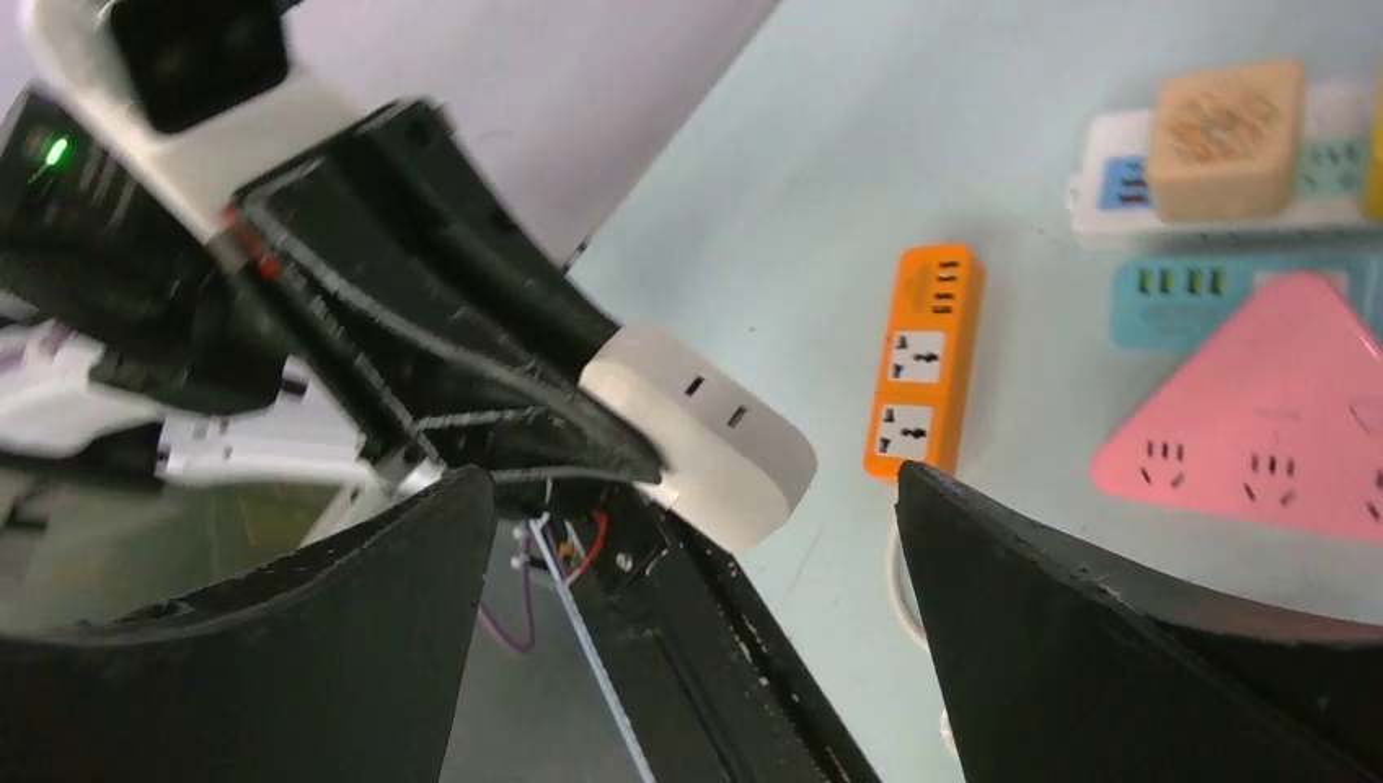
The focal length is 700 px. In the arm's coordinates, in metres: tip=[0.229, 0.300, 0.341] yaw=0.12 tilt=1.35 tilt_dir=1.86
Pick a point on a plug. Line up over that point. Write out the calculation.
Plug: at (736, 452)
Where the gripper would land: (1056, 611)
Offset right in the picture ≈ -0.009 m
Offset up in the picture ≈ 0.014 m
Picture right, in the arm's axes = (cos(yaw), sin(yaw)) = (cos(0.12), sin(0.12)) = (0.993, 0.120)
Picture up, in the arm's axes = (-sin(yaw), cos(yaw)) = (-0.120, 0.993)
Move = offset right × picture right + offset up × picture up = -0.009 × (0.993, 0.120) + 0.014 × (-0.120, 0.993) = (-0.011, 0.013) m
Target = tip + move = (0.229, 0.300) + (-0.011, 0.013) = (0.218, 0.313) m
Distance to move = √((-0.011)² + 0.013²) = 0.017 m
Lined up to begin with (within 0.02 m)? 0.017 < 0.02, so yes
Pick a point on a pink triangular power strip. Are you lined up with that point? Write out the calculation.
Pink triangular power strip: at (1251, 444)
Where the gripper would land: (1056, 611)
Offset right in the picture ≈ 0.105 m
Offset up in the picture ≈ 0.064 m
Picture right, in the arm's axes = (cos(yaw), sin(yaw)) = (cos(0.12), sin(0.12)) = (0.993, 0.120)
Picture up, in the arm's axes = (-sin(yaw), cos(yaw)) = (-0.120, 0.993)
Move = offset right × picture right + offset up × picture up = 0.105 × (0.993, 0.120) + 0.064 × (-0.120, 0.993) = (0.097, 0.076) m
Target = tip + move = (0.229, 0.300) + (0.097, 0.076) = (0.326, 0.376) m
Distance to move = √(0.097² + 0.076²) = 0.123 m
Lined up (within 0.02 m)? 0.123 ≥ 0.02, so no
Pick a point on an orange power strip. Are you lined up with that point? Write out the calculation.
Orange power strip: at (938, 286)
Where the gripper would land: (1056, 611)
Offset right in the picture ≈ -0.025 m
Offset up in the picture ≈ 0.202 m
Picture right, in the arm's axes = (cos(yaw), sin(yaw)) = (cos(0.12), sin(0.12)) = (0.993, 0.120)
Picture up, in the arm's axes = (-sin(yaw), cos(yaw)) = (-0.120, 0.993)
Move = offset right × picture right + offset up × picture up = -0.025 × (0.993, 0.120) + 0.202 × (-0.120, 0.993) = (-0.049, 0.198) m
Target = tip + move = (0.229, 0.300) + (-0.049, 0.198) = (0.180, 0.498) m
Distance to move = √((-0.049)² + 0.198²) = 0.204 m
Lined up (within 0.02 m)? 0.204 ≥ 0.02, so no
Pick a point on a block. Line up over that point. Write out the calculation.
Block: at (1232, 110)
Where the gripper would land: (1056, 611)
Offset right in the picture ≈ 0.137 m
Offset up in the picture ≈ 0.207 m
Picture right, in the arm's axes = (cos(yaw), sin(yaw)) = (cos(0.12), sin(0.12)) = (0.993, 0.120)
Picture up, in the arm's axes = (-sin(yaw), cos(yaw)) = (-0.120, 0.993)
Move = offset right × picture right + offset up × picture up = 0.137 × (0.993, 0.120) + 0.207 × (-0.120, 0.993) = (0.111, 0.222) m
Target = tip + move = (0.229, 0.300) + (0.111, 0.222) = (0.340, 0.522) m
Distance to move = √(0.111² + 0.222²) = 0.248 m
Lined up to begin with (within 0.02 m)? 0.248 ≥ 0.02, so no
